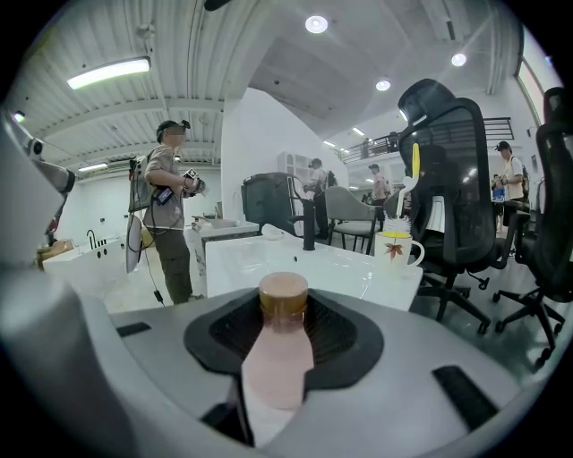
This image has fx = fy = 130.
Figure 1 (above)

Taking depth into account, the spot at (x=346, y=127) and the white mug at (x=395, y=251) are 711 cm apart.
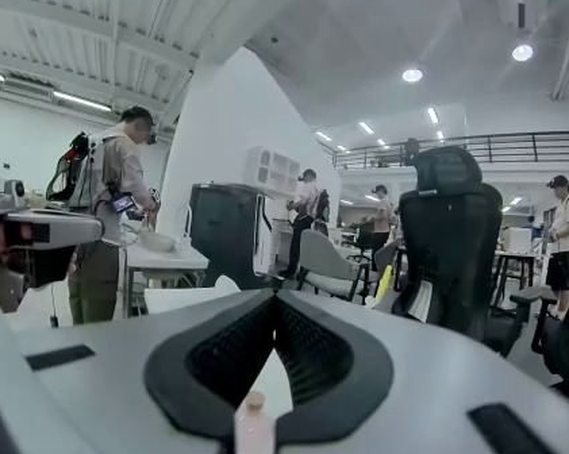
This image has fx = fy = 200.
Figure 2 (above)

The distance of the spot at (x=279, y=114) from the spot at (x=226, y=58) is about 171 cm.
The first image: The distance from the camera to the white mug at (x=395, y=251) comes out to 22 cm.
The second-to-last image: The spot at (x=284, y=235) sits 69 cm from the camera.
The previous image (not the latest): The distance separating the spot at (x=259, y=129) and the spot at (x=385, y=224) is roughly 299 cm.
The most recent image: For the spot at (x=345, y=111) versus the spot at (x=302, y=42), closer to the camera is the spot at (x=302, y=42).
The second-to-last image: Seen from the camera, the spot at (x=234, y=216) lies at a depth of 174 cm.
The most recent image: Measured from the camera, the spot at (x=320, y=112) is 650 cm away.
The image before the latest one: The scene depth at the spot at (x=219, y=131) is 258 cm.
